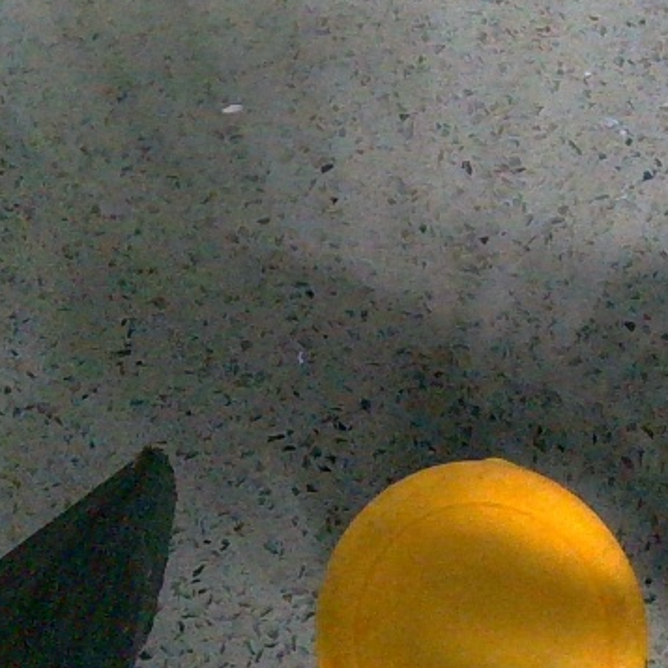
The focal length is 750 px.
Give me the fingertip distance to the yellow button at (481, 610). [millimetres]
approx. 24 mm
